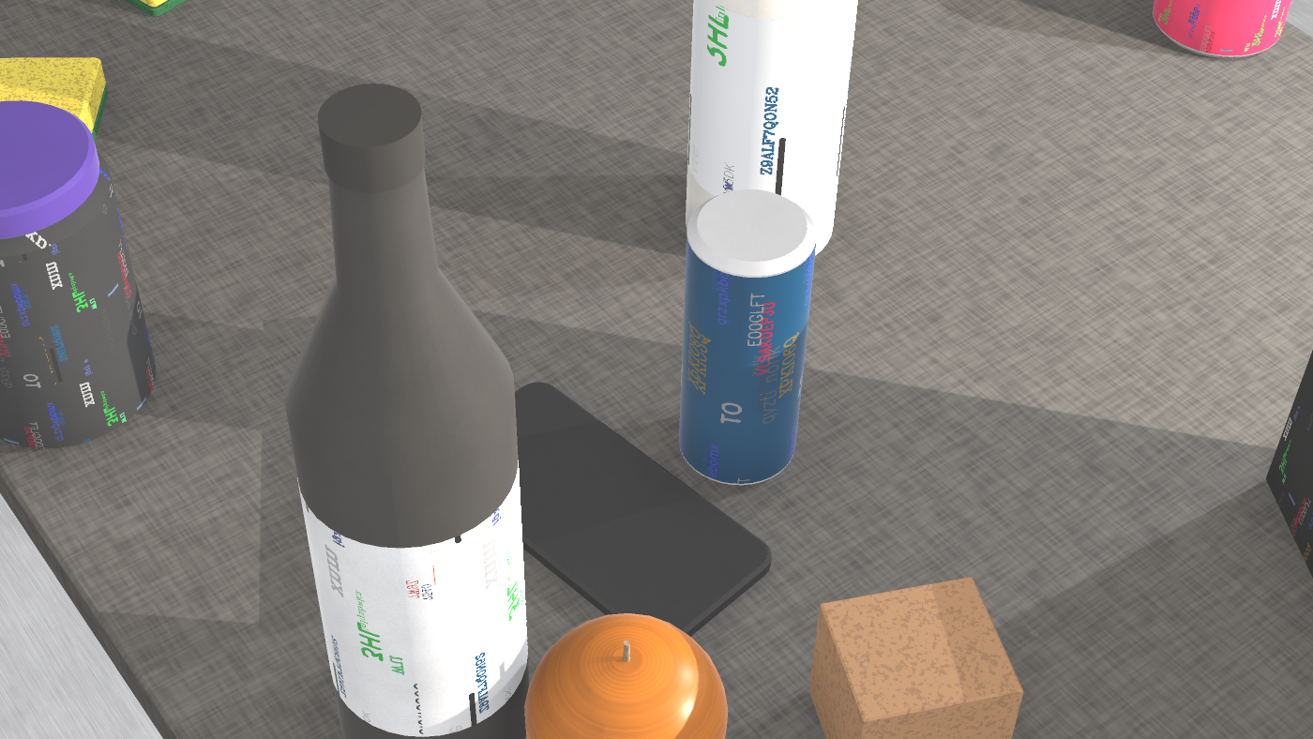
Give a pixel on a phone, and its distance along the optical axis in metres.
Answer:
[624, 520], 0.834 metres

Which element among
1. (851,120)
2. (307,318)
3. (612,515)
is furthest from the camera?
(851,120)

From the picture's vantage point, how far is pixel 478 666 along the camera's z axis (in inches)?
27.47

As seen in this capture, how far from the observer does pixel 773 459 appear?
84.9 cm

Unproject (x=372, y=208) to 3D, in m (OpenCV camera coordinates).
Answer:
(-0.083, -0.047, 0.564)

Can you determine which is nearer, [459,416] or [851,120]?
[459,416]

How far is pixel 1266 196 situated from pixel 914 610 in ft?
1.29

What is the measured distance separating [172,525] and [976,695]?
1.172 feet

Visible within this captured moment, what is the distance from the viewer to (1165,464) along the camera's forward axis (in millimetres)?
874

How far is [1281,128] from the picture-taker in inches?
41.36

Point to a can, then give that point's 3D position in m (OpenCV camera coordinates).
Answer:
[745,334], at (0.036, -0.014, 0.789)

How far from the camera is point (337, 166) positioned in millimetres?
556

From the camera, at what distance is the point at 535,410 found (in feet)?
2.88

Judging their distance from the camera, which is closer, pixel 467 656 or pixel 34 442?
pixel 467 656

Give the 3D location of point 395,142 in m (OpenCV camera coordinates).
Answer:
(-0.075, -0.065, 0.550)

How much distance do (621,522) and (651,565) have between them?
0.087 ft

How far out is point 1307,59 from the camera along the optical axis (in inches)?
43.14

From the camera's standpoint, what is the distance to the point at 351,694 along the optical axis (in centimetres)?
71.5

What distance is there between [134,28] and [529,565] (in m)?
0.46
